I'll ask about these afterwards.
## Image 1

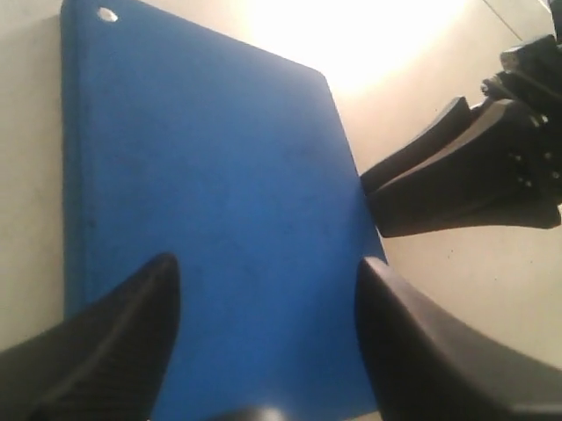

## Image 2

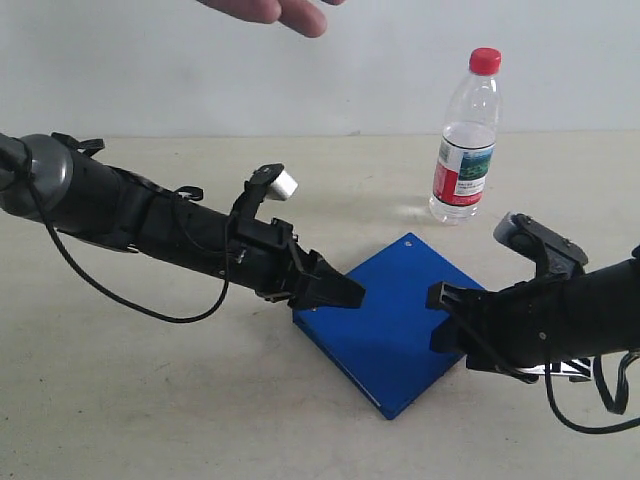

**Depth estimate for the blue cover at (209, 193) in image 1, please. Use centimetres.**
about 17.2cm

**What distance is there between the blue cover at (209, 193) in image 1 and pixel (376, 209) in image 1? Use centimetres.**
about 10.0cm

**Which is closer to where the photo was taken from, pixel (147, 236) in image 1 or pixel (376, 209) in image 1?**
pixel (147, 236) in image 1

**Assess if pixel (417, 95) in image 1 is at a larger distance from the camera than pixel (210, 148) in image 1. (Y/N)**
Y

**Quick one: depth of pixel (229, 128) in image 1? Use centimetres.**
about 19.3cm

